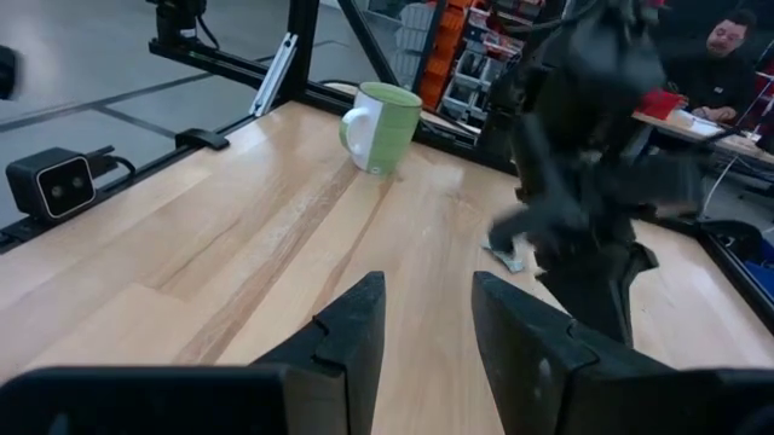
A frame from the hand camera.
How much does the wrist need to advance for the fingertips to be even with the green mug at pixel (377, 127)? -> 39.8 centimetres
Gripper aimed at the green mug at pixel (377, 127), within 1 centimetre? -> no
